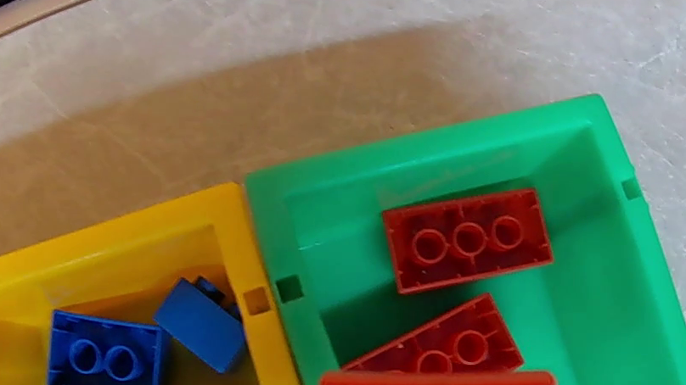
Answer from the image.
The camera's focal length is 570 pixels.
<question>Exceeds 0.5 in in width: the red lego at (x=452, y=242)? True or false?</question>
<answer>True</answer>
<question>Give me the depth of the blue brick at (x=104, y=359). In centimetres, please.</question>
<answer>18.4 cm</answer>
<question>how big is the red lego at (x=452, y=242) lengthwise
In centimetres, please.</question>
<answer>6.3 cm</answer>
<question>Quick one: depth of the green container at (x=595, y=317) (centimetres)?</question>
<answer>21.0 cm</answer>
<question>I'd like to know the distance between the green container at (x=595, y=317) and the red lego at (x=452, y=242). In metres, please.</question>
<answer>0.063 m</answer>
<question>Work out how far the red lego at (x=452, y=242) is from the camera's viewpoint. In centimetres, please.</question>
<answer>21.6 cm</answer>
